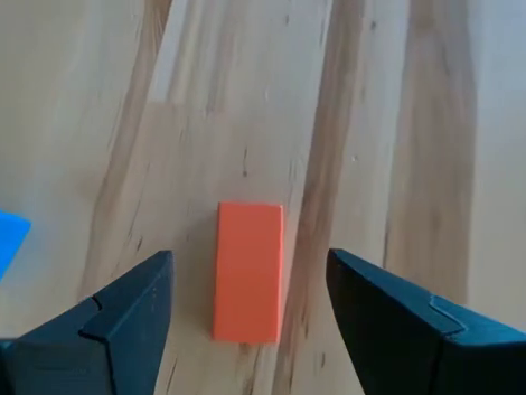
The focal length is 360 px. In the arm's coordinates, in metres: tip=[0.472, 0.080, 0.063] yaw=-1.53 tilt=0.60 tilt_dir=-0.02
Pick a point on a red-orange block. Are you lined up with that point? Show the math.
Red-orange block: at (249, 270)
Spot straight below the gripper: (239, 272)
Error right in the image ~ 0.004 m
Error up in the image ~ 0.001 m
Image right, in the arm's axes = (cos(yaw), sin(yaw)) = (cos(-1.53), sin(-1.53)) = (0.041, -0.999)
Image up, in the arm's axes = (-sin(yaw), cos(yaw)) = (0.999, 0.041)
Move = error right * image right + error up * image up = 0.004 * (0.041, -0.999) + 0.001 * (0.999, 0.041) = (0.001, -0.004) m
Target = tip + move = (0.472, 0.080) + (0.001, -0.004) = (0.473, 0.076) m
Length of the move = sqrt(0.001**2 + (-0.004)**2) = 0.004 m
Lined up (within 0.02 m)? 0.004 < 0.02, so yes
